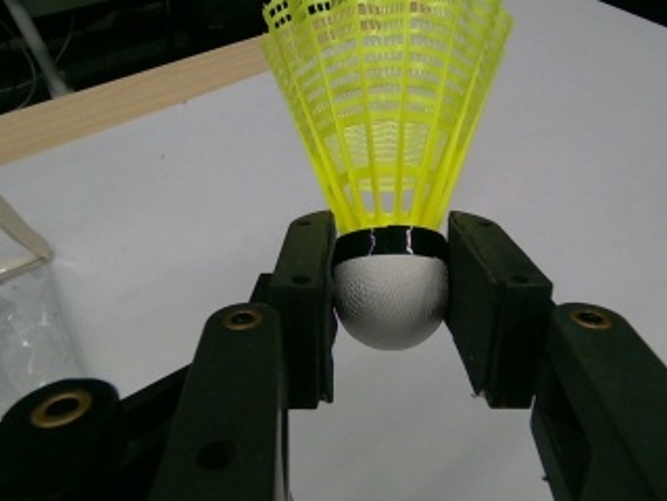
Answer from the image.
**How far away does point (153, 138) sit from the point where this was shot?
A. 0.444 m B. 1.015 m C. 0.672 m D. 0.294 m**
D

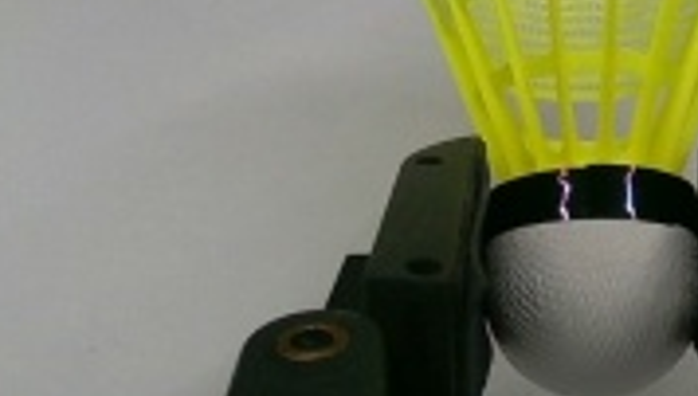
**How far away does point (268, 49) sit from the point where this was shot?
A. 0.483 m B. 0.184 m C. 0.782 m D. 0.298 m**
B

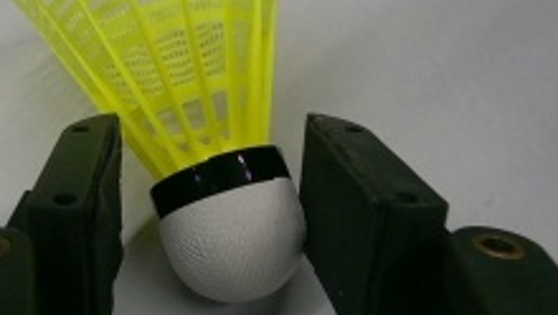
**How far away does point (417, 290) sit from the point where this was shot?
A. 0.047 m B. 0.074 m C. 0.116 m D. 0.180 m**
B

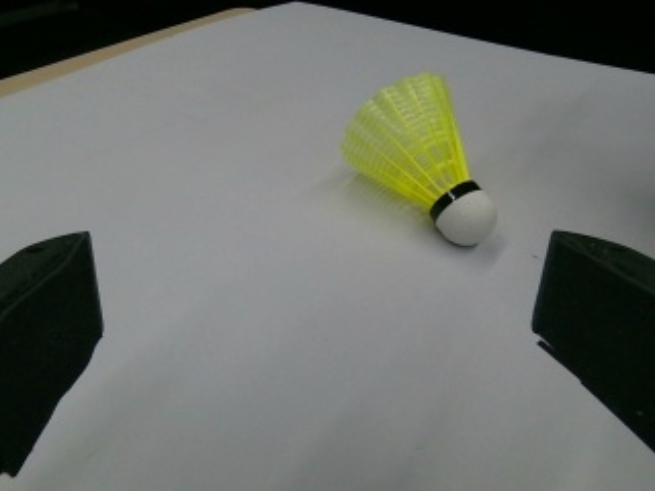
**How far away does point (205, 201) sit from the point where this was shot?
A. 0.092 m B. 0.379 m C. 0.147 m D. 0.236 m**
D

